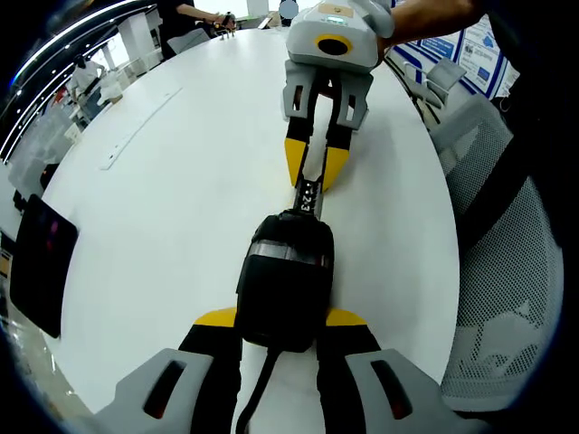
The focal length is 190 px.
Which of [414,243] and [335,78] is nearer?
[335,78]

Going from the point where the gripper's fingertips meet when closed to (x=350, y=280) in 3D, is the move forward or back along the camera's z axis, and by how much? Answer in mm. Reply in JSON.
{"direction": "forward", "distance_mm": 50}

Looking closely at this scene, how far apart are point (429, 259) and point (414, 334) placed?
0.088 metres

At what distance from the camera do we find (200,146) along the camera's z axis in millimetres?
248

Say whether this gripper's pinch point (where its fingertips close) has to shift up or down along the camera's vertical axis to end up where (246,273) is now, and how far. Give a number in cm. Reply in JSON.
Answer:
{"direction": "up", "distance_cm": 3.5}

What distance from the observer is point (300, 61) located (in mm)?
137

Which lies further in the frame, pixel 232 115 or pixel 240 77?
pixel 240 77

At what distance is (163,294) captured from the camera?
159 millimetres

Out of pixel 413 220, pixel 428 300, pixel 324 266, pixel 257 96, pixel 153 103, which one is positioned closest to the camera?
pixel 324 266

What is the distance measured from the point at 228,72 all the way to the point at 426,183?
53.5 centimetres

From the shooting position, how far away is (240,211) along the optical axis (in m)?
0.198

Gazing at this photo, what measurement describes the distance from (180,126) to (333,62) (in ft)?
0.928

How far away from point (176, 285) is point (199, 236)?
5.8 centimetres

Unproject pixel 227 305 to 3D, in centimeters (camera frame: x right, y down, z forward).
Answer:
(-5.2, 7.9, 15.7)

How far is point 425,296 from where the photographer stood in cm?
15.3

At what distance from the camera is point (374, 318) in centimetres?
14.9

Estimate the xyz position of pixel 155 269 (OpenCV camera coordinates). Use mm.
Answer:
(-142, 55, 170)

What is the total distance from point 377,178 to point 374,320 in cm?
16.5

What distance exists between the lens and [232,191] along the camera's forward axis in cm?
21.0

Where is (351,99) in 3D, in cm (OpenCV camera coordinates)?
(6.6, -11.9, 15.3)

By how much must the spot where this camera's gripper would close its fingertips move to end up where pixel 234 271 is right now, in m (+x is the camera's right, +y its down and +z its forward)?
(-0.050, -0.009, 0.055)

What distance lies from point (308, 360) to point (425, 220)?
0.672 ft

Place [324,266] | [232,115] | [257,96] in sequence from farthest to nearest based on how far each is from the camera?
[257,96] > [232,115] > [324,266]

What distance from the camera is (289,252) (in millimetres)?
83

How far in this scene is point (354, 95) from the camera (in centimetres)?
14.8

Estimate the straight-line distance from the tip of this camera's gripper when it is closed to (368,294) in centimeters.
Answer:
8.9

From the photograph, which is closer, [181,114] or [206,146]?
[206,146]
